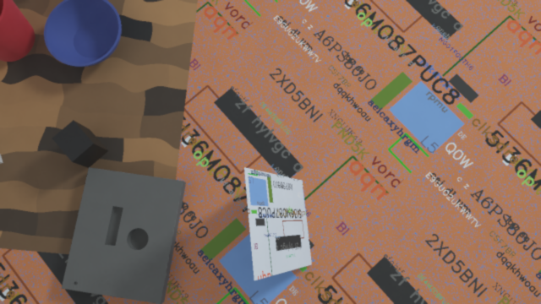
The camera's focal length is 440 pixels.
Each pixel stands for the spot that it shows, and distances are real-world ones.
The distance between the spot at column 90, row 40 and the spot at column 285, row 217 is 353 mm.
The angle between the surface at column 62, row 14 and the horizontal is 65 degrees.
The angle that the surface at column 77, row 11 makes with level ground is 55 degrees.
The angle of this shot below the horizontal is 79 degrees.
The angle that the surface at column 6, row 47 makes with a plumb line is 9 degrees.
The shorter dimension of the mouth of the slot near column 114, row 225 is 13 mm.
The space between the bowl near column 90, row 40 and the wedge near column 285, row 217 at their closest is 242 mm.
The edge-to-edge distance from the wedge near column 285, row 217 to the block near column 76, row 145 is 190 mm.
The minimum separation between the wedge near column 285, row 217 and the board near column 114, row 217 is 85 mm.
